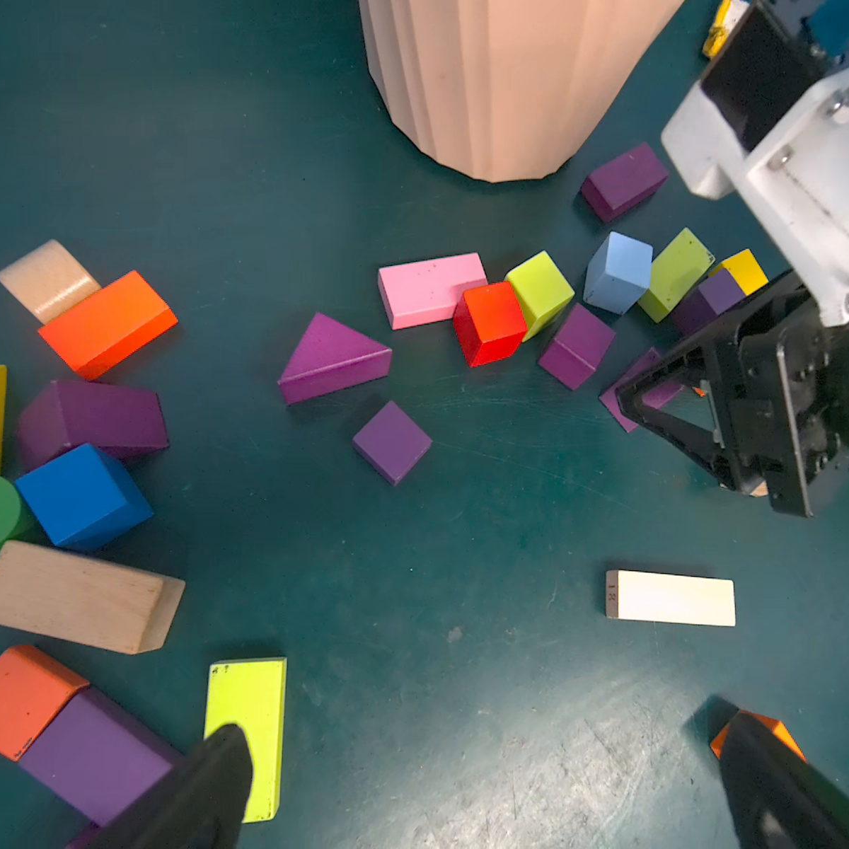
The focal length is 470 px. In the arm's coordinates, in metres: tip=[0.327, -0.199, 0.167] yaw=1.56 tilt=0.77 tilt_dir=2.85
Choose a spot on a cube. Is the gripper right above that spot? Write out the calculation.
Cube: at (83, 497)
Going straight down, the gripper lands at: (403, 653)
Error right in the image ≈ -0.134 m
Error up in the image ≈ 0.063 m
Image right, in the arm's axes = (cos(yaw), sin(yaw)) = (cos(1.56), sin(1.56)) = (0.011, 1.000)
Image up, in the arm's axes = (-sin(yaw), cos(yaw)) = (-1.000, 0.011)
Move = error right · image right + error up · image up = -0.134 · (0.011, 1.000) + 0.063 · (-1.000, 0.011) = (-0.064, -0.133) m
New position = tip + move = (0.327, -0.199) + (-0.064, -0.133) = (0.263, -0.332) m
Length of the move = √((-0.064)² + (-0.133)²) = 0.148 m
Lined up (within 0.02 m)? 0.148 ≥ 0.02, so no
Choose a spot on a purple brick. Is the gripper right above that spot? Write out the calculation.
Purple brick: at (97, 758)
Going straight down, the gripper lands at: (403, 653)
Error right in the image ≈ -0.121 m
Error up in the image ≈ -0.032 m
Image right, in the arm's axes = (cos(yaw), sin(yaw)) = (cos(1.56), sin(1.56)) = (0.011, 1.000)
Image up, in the arm's axes = (-sin(yaw), cos(yaw)) = (-1.000, 0.011)
Move = error right · image right + error up · image up = -0.121 · (0.011, 1.000) + (-0.032) · (-1.000, 0.011) = (0.031, -0.121) m
New position = tip + move = (0.327, -0.199) + (0.031, -0.121) = (0.358, -0.320) m
Length of the move = √(0.031² + (-0.121)²) = 0.125 m
Lined up (within 0.02 m)? 0.125 ≥ 0.02, so no
